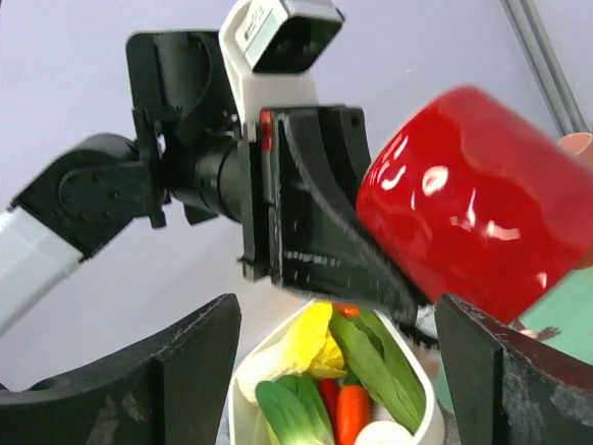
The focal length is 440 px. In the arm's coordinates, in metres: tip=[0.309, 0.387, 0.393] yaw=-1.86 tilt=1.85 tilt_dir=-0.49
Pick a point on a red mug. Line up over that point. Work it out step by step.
Red mug: pixel (486, 213)
Where the gripper would land: below the image
Offset right in the image ~ 0.057 m
Offset up in the image ~ 0.034 m
Image right, in the arm's axes = (cos(yaw), sin(yaw)) = (cos(-1.86), sin(-1.86)) = (-0.285, -0.958)
Image up, in the arm's axes = (-sin(yaw), cos(yaw)) = (0.958, -0.285)
Move = offset right * image right + offset up * image up = 0.057 * (-0.285, -0.958) + 0.034 * (0.958, -0.285) = (0.016, -0.064) m
Goal = tip + move = (0.309, 0.387) + (0.016, -0.064) = (0.325, 0.323) m
Distance to move = sqrt(0.016**2 + (-0.064)**2) = 0.066 m
Already lined up (within 0.02 m)? 0.066 >= 0.02, so no
